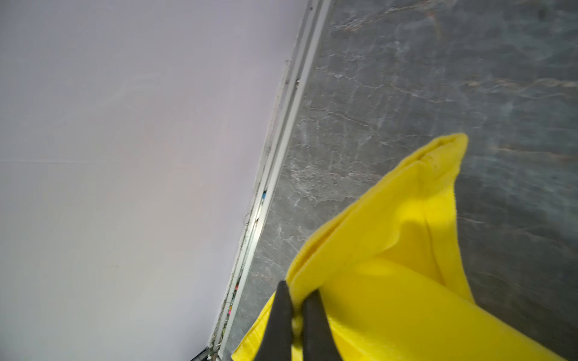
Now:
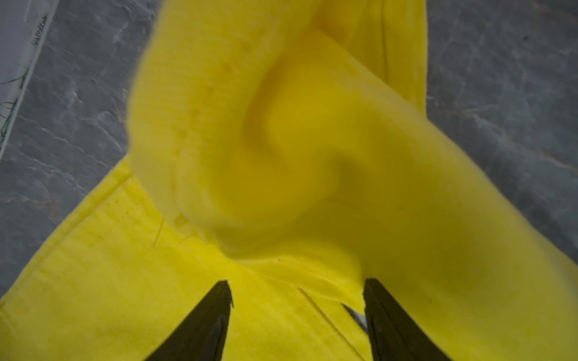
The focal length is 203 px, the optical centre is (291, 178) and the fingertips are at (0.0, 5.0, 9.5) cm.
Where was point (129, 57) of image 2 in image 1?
[301, 212]
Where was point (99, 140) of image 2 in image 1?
[290, 249]
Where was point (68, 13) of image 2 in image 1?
[277, 197]
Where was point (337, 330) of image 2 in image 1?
out of view
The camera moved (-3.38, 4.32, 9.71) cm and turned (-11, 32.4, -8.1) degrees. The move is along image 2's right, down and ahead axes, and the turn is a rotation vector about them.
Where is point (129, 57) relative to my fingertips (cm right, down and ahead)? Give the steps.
In image 1: (301, 212)
Lens distortion: small, but non-square pixels can throw off triangulation
Depth by eye ≈ 10.3 cm
Right of the camera ≈ -8.2 cm
Down from the camera ≈ -5.7 cm
Offset = (right, down, depth) - fingertips = (-8.2, -5.7, 10.3) - (0.0, 5.0, 9.5) = (-8.2, -10.7, 0.8) cm
If I closed now, would that point be between the fingertips? no
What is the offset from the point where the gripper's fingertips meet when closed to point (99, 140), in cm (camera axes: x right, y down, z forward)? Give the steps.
In image 1: (290, 249)
Lens distortion: small, but non-square pixels can throw off triangulation
Depth by eye ≈ 11.1 cm
Right of the camera ≈ -10.5 cm
Down from the camera ≈ -1.9 cm
Offset = (right, down, depth) - fingertips = (-10.5, -1.9, 11.1) - (0.0, 5.0, 9.5) = (-10.5, -6.9, 1.6) cm
If I closed now, would that point be between the fingertips? no
